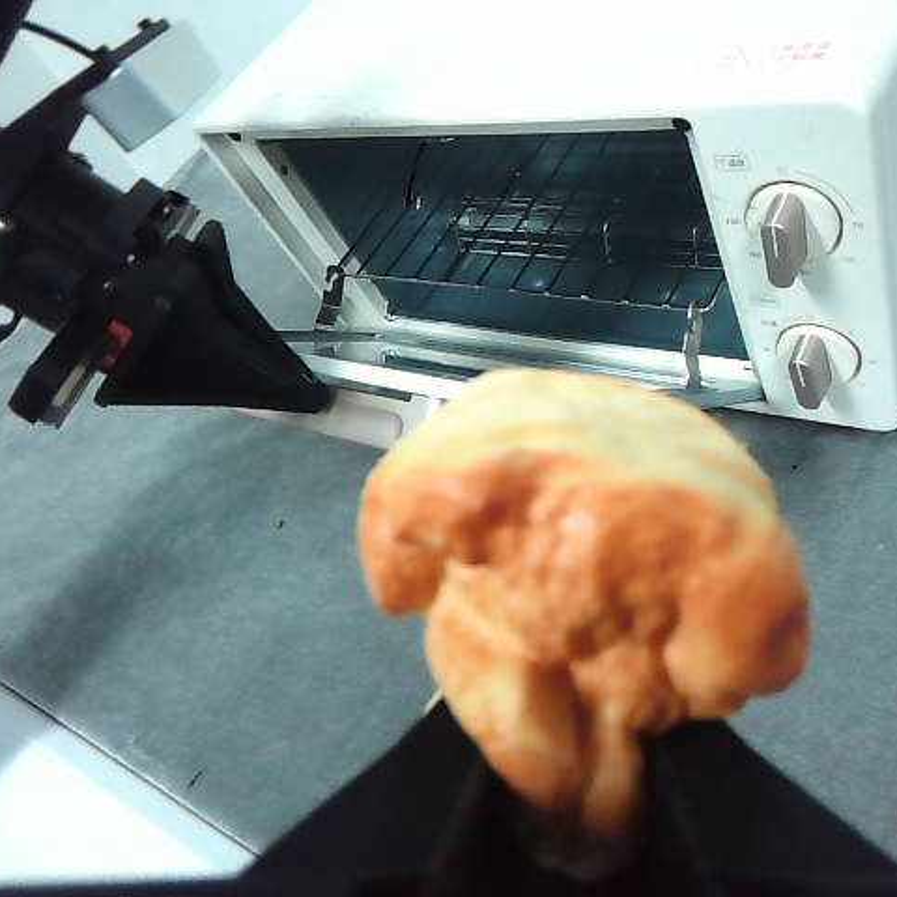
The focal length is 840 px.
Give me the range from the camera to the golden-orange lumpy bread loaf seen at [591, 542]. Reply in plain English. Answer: The golden-orange lumpy bread loaf seen at [591, 542] has a depth from the camera of 8.0 centimetres.
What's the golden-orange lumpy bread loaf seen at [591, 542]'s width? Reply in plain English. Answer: The breadth of the golden-orange lumpy bread loaf seen at [591, 542] is about 4.3 centimetres.
